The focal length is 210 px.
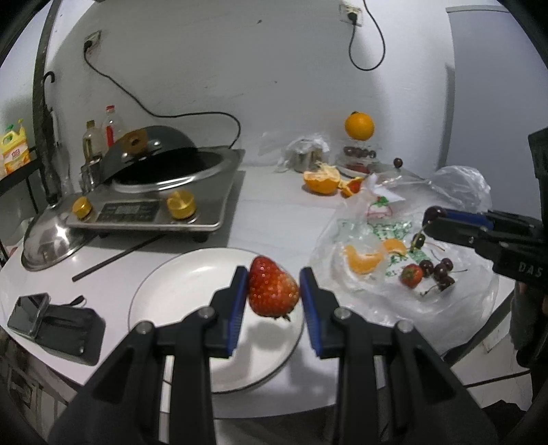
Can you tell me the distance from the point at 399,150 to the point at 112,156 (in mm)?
1004

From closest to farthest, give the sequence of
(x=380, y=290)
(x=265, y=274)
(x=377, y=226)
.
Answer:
1. (x=265, y=274)
2. (x=380, y=290)
3. (x=377, y=226)

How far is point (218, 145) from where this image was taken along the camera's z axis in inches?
26.16

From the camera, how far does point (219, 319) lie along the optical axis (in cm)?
7.6

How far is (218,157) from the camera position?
463 millimetres

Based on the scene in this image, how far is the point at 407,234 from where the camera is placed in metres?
0.35

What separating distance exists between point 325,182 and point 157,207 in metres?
0.36

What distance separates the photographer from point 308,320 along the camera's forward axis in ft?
0.28

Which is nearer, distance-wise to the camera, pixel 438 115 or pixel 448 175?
pixel 448 175

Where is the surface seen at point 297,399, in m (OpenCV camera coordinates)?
(0.021, 0.157, 0.135)

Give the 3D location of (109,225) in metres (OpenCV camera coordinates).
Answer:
(-0.256, 0.007, 0.257)

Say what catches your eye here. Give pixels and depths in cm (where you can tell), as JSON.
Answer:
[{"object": "black case", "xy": [51, 318]}, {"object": "steel lid", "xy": [51, 242]}, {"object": "white plate", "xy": [178, 294], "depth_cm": 22.4}, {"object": "black wok", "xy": [164, 177], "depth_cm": 33.6}, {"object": "red strawberry", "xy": [271, 291], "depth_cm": 10.7}]

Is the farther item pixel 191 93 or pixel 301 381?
pixel 191 93

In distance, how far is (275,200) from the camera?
0.48 meters

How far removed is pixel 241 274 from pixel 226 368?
0.12 metres

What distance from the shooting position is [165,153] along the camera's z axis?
1.333 feet

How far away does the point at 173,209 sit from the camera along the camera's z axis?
251 mm

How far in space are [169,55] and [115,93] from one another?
24.0 centimetres
